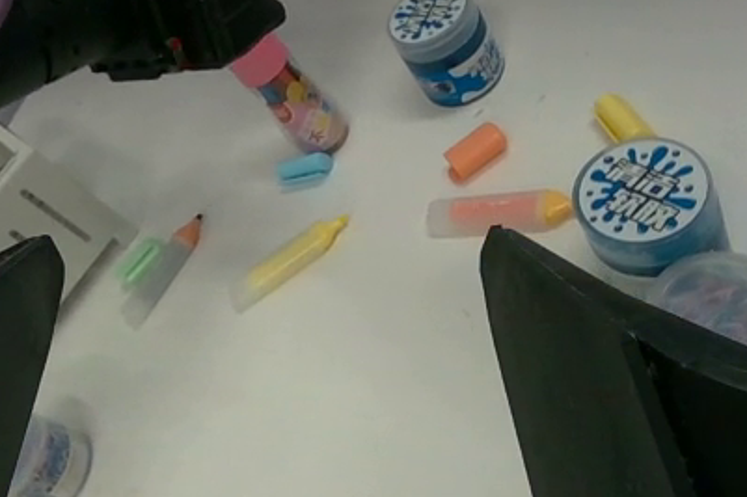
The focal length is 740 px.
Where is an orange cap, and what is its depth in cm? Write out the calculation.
Location: (485, 142)
Edge pixels: (449, 171), (501, 131)
Size in the image = √((501 − 449)² + (171 − 131)²) = 66 px
True size ≈ 4.3 cm
Depth = focal length × true size ÷ size in the image = 740 × 4.3 ÷ 66 = 48.2 cm
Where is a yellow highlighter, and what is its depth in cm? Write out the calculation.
Location: (306, 248)
Edge pixels: (231, 301), (347, 219)
Size in the image = √((347 − 231)² + (301 − 219)²) = 142 px
True size ≈ 10.5 cm
Depth = focal length × true size ÷ size in the image = 740 × 10.5 ÷ 142 = 54.7 cm
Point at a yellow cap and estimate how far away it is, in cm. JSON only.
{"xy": [617, 118], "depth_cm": 44.2}
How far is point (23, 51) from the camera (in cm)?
36.2
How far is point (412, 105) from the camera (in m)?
0.570
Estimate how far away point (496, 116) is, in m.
0.518
